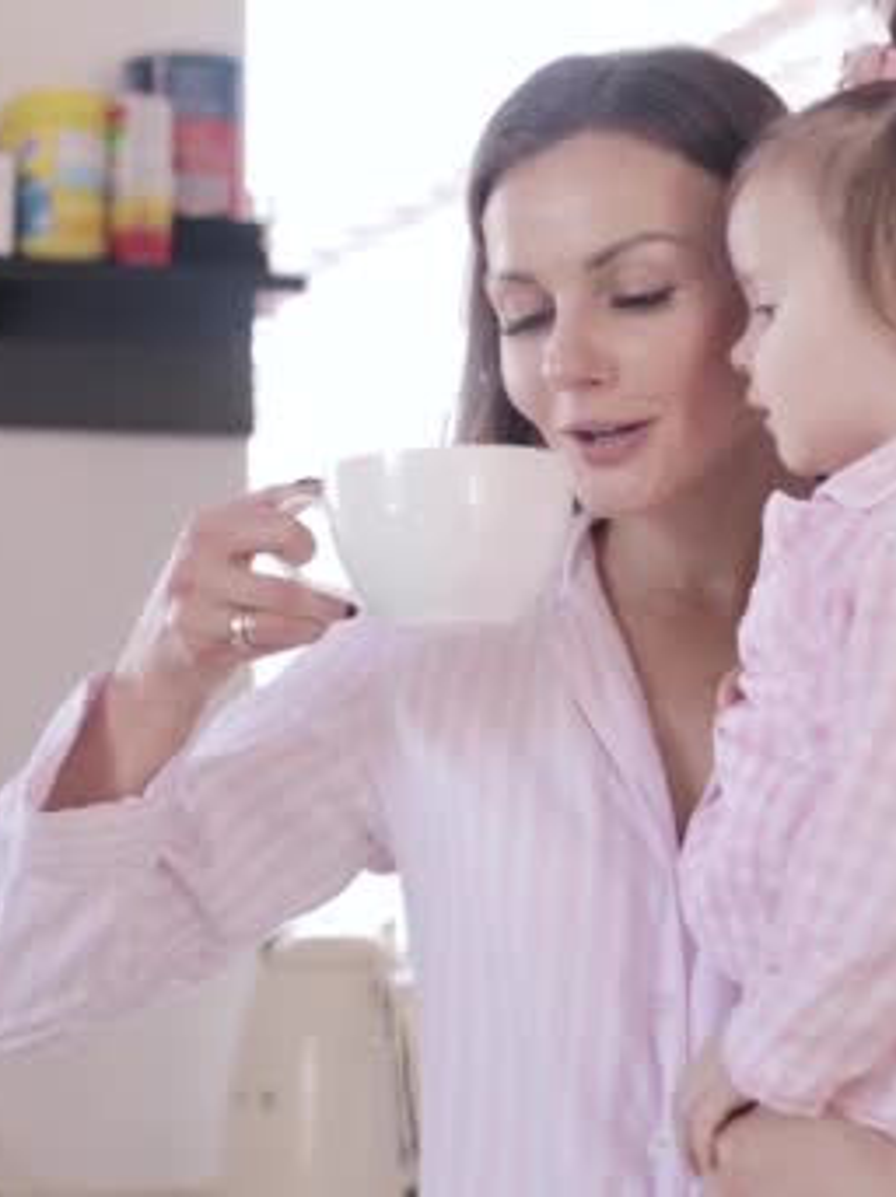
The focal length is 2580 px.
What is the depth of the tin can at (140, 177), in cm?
256.6
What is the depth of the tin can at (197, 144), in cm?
263.7
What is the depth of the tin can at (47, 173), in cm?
254.1
